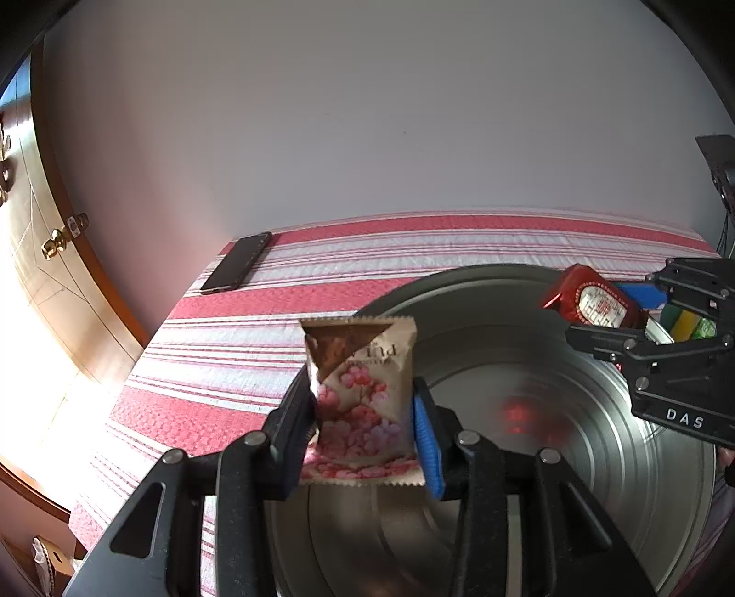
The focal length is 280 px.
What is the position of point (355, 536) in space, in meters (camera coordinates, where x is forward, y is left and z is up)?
(0.120, 0.002, -0.123)

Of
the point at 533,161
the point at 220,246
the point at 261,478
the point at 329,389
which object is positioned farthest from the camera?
the point at 220,246

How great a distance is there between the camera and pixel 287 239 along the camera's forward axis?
428 millimetres

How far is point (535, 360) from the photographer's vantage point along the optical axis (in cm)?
17.3

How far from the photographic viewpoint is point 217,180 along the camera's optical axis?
16.19 inches

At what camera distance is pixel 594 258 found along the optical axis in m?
0.26

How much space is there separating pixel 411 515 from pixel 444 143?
43.4cm

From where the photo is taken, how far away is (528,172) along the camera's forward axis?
346 millimetres

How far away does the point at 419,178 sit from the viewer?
0.39 m

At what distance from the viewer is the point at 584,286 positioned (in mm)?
131

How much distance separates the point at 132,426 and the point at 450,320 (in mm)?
316

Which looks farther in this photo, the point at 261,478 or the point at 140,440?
the point at 140,440

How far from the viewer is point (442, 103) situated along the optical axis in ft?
0.99

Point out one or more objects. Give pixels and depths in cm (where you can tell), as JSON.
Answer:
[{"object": "large round metal tin", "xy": [596, 481]}, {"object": "dark phone", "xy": [237, 262], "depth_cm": 38.7}, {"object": "beige snack packet", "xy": [362, 395], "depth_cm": 9.5}]

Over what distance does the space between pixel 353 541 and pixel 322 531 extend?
1.8 cm

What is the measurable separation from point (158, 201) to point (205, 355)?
1.377ft

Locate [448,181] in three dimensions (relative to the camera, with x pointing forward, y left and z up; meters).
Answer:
(0.384, -0.137, 0.205)

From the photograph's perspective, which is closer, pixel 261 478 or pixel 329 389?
pixel 261 478
